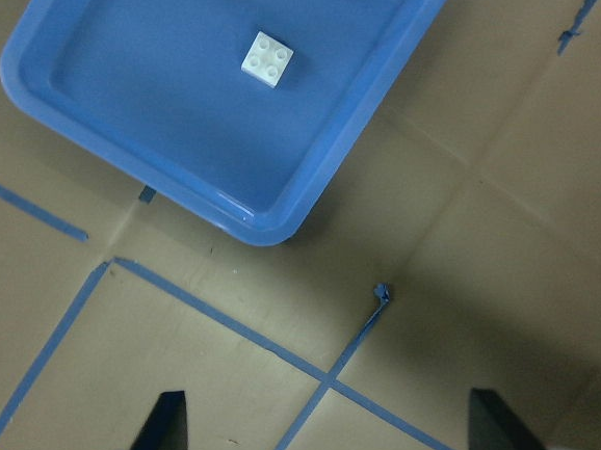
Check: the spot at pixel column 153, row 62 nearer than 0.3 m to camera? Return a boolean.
False

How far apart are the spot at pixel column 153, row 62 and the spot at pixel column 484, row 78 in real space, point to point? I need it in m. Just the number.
0.288

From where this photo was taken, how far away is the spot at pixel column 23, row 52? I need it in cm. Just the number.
35.4

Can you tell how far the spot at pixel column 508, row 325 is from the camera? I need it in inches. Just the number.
18.6

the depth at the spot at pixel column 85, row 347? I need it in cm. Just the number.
44.2

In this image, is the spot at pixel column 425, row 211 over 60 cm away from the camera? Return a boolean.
False

